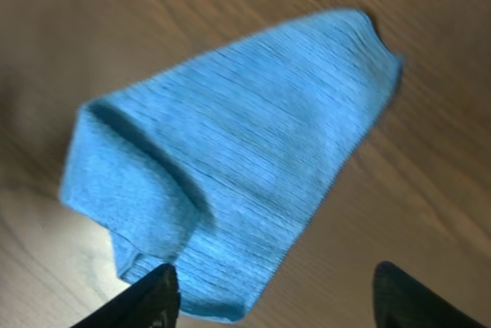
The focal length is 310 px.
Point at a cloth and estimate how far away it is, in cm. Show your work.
Location: (211, 149)
Edges: (120, 277), (289, 21)
Span in the image = sqrt((289 - 120)^2 + (277 - 21)^2) = 307 px
Physical span: about 27.1 cm
Depth = focal length * physical span / span in the image = 310 * 27.1 / 307 = 27.4 cm
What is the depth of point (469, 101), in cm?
25.6
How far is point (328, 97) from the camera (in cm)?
25.4
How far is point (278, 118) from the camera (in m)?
0.263
